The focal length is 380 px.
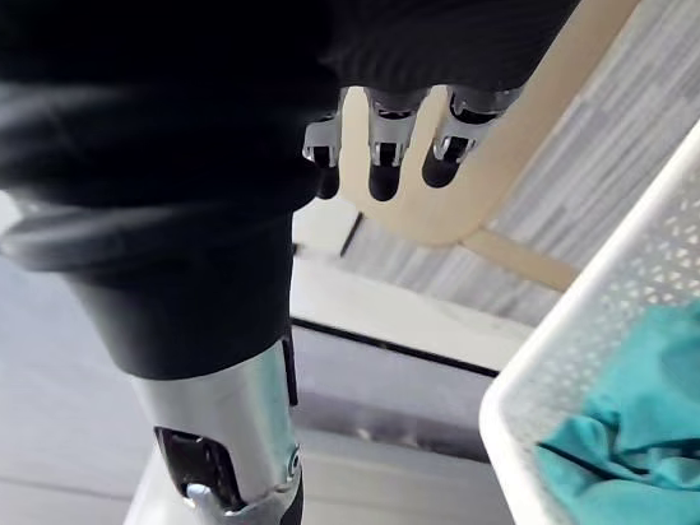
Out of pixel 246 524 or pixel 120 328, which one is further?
pixel 246 524

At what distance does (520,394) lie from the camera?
11.05 inches

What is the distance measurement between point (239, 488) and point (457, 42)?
9.6cm

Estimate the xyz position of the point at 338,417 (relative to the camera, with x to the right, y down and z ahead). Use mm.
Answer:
(-15, 191, 469)

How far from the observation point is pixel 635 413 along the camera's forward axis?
0.238 m

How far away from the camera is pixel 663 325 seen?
24.9 centimetres

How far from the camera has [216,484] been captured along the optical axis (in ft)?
0.235

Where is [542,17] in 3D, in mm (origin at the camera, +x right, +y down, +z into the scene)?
(34, -44, 73)

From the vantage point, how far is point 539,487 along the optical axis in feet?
0.860

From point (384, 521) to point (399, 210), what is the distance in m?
0.317

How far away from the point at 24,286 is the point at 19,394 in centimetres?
24.1

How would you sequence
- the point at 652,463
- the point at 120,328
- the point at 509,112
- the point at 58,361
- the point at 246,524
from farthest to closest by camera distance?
the point at 58,361 > the point at 509,112 > the point at 652,463 > the point at 246,524 > the point at 120,328

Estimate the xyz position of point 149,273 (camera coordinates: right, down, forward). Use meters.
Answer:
(-0.027, 0.001, 0.049)

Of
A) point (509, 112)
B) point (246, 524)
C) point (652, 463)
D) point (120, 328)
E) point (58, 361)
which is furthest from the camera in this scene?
point (58, 361)

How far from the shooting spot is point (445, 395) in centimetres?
43.6

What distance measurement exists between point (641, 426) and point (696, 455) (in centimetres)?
2.7

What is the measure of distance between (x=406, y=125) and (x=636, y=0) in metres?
0.283

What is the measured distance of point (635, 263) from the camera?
0.799ft

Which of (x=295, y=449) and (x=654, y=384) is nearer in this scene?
(x=295, y=449)

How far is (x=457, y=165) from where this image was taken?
0.165 metres

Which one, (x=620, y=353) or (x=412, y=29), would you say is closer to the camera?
(x=412, y=29)

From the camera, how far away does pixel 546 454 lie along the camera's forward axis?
0.272 meters

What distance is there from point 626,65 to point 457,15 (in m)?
0.941
